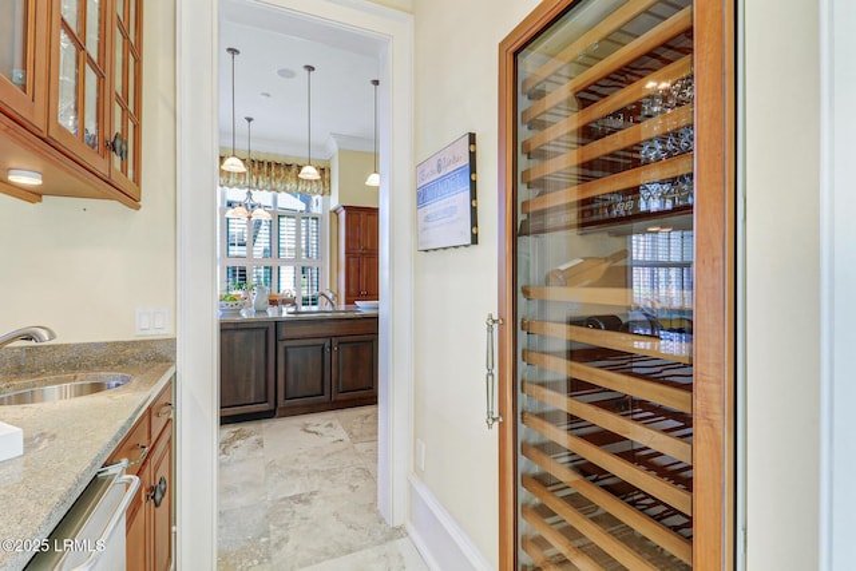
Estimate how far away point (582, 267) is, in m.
1.11
